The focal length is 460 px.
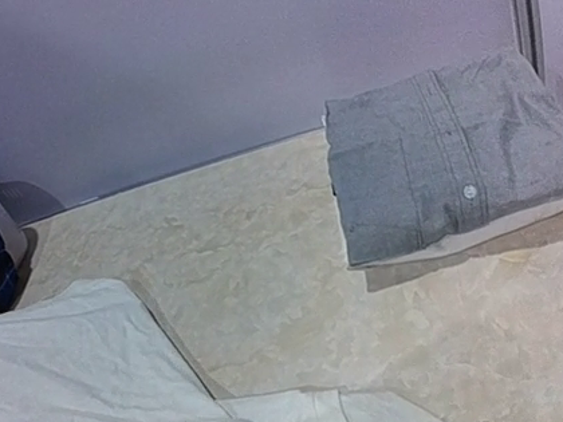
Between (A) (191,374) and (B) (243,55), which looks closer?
(A) (191,374)

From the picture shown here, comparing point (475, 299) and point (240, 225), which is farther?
point (240, 225)

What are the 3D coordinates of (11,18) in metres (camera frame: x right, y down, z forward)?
(-0.401, -0.298, 0.566)

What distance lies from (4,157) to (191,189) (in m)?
0.396

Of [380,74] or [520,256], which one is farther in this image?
[380,74]

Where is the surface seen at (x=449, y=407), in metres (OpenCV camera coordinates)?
(0.140, 0.158, 0.334)

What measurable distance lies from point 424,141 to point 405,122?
0.043 metres

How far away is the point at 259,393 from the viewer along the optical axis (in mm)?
406

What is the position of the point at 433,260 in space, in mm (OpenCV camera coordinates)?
(154, 49, 443)

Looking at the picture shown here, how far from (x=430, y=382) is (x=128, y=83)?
0.577 m

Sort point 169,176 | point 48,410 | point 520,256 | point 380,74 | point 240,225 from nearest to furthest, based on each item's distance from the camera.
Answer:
point 48,410 < point 520,256 < point 240,225 < point 380,74 < point 169,176

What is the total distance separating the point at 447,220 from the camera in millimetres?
399

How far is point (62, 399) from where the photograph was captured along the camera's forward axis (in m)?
0.378

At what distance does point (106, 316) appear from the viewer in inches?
19.14

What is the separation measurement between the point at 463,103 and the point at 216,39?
34.1cm

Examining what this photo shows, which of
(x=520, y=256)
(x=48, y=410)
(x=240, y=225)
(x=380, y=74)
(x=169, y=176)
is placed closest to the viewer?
(x=48, y=410)

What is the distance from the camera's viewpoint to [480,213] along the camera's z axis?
0.390 m

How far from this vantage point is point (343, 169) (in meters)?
0.465

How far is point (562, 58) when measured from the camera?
1.627 ft

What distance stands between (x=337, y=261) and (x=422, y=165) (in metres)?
0.139

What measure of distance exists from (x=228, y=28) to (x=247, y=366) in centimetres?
43.6

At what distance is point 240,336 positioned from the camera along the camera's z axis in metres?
0.464

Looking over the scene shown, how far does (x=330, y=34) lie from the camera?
0.594 metres
